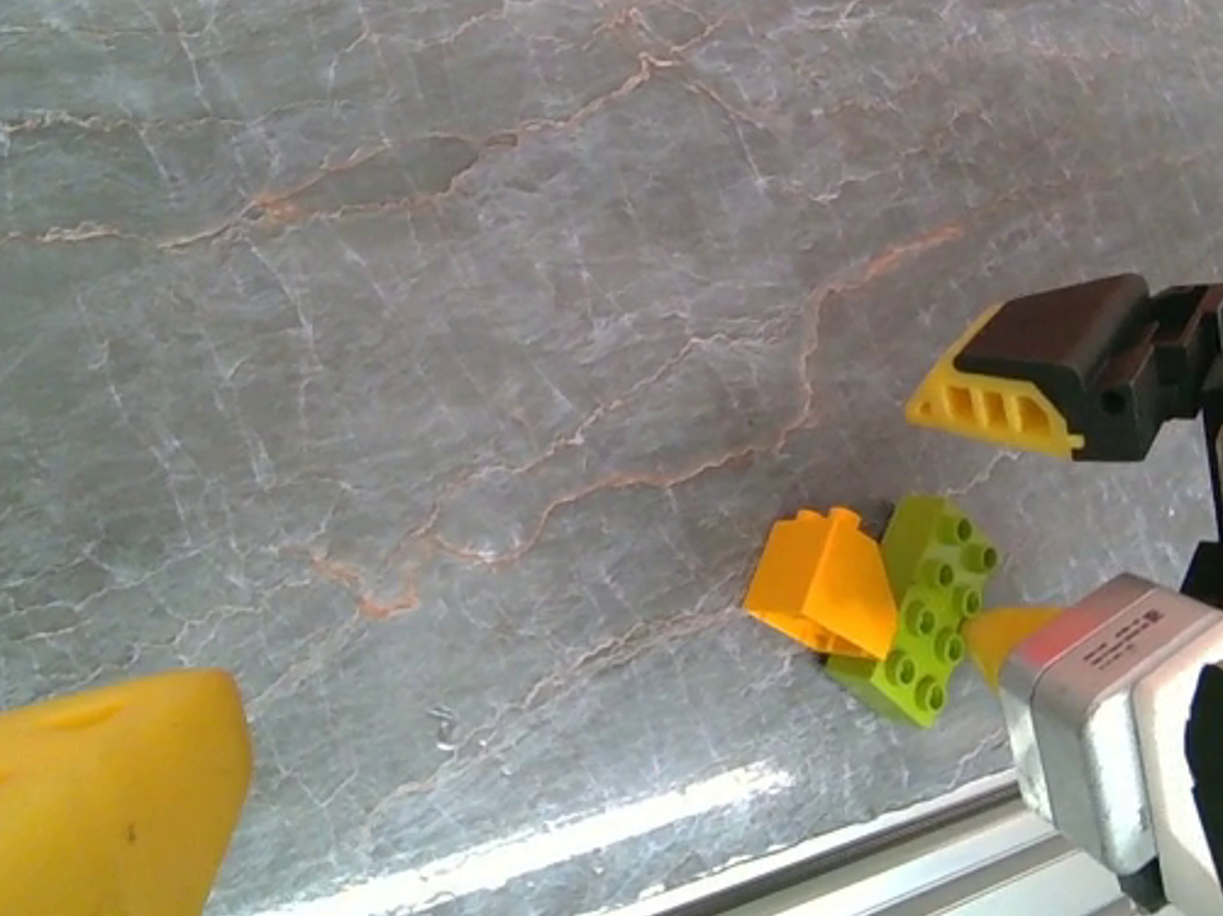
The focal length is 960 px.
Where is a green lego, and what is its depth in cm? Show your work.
Location: (941, 563)
Endpoints: (875, 708), (961, 514)
Apparent span = √((961 - 875)² + (708 - 514)²) = 212 px
Actual span ≈ 6.4 cm
Distance = focal length × actual span / apparent span = 960 × 6.4 / 212 = 29.0 cm
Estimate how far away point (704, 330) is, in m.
0.295
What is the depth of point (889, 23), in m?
0.363
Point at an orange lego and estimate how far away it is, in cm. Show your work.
Location: (821, 585)
Endpoints: (761, 554), (894, 603)
Apparent span = √((894 - 761)² + (603 - 554)²) = 142 px
Actual span ≈ 4.0 cm
Distance = focal length × actual span / apparent span = 960 × 4.0 / 142 = 27.0 cm
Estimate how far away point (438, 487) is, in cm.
24.5
